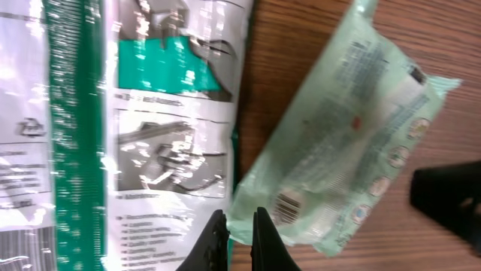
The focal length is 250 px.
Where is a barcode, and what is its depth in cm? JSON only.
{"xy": [288, 206], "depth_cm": 11.8}
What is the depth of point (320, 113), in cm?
11.5
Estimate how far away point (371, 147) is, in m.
0.125
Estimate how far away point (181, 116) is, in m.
0.107
